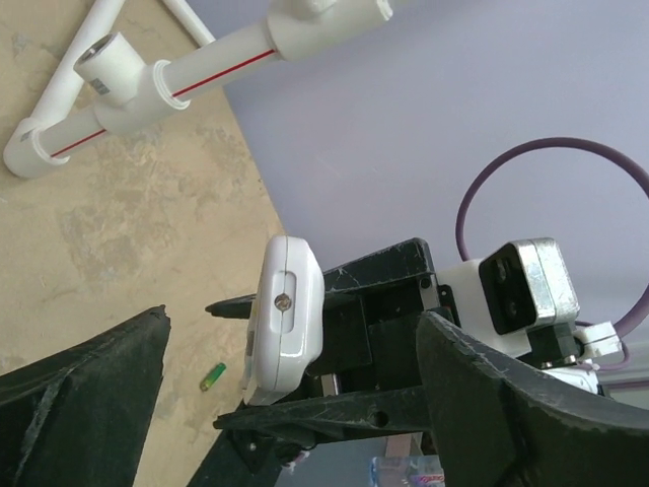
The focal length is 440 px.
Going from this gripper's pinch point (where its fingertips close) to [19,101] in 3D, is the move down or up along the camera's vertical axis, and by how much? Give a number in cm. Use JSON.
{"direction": "up", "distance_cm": 15.3}

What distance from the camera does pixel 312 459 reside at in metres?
0.66

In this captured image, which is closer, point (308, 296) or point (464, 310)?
point (308, 296)

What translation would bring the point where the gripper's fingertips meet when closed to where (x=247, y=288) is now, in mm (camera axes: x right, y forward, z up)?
(-100, 478, -39)

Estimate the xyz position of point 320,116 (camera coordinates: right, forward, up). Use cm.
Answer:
(-0.6, 73.0, 21.3)

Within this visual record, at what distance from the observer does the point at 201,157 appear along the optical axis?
60.6cm

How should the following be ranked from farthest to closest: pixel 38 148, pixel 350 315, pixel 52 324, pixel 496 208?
1. pixel 496 208
2. pixel 52 324
3. pixel 38 148
4. pixel 350 315

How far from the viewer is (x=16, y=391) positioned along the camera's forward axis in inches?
3.02

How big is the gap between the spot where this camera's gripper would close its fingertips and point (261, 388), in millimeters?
26

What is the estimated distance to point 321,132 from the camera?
0.74 metres

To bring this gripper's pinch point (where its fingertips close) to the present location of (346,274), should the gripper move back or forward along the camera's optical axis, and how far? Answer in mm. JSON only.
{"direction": "forward", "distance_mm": 95}

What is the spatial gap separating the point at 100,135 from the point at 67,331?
17.4 cm

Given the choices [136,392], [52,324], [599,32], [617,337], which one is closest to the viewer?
[136,392]

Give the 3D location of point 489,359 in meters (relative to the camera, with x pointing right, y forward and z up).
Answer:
(0.038, 0.101, -0.027)

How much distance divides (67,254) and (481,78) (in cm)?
59.1

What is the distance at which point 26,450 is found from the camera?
0.07 metres

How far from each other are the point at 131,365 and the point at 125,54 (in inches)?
9.11

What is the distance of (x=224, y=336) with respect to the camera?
55.4 cm

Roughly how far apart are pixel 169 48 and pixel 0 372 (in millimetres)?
467

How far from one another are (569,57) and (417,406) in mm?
603

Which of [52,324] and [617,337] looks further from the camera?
[52,324]

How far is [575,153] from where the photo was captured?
2.179ft

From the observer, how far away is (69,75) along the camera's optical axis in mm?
407

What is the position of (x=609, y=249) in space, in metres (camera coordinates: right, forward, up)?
(0.464, 0.711, -0.009)

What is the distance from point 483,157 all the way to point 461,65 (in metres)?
0.14

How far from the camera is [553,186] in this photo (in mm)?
691

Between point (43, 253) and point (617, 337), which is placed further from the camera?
point (43, 253)
